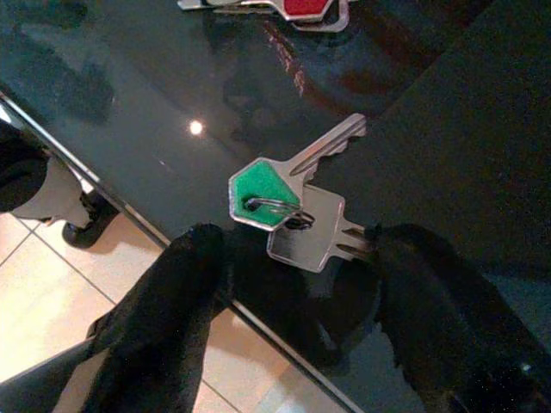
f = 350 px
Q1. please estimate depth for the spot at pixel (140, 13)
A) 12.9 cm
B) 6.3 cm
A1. A

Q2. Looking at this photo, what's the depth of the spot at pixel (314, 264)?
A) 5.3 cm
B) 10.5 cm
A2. B

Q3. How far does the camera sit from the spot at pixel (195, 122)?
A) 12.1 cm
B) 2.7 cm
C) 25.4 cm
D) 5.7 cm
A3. A

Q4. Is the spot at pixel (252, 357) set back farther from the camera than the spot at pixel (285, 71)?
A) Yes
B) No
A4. A

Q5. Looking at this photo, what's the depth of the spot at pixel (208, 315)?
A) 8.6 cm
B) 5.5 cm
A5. A

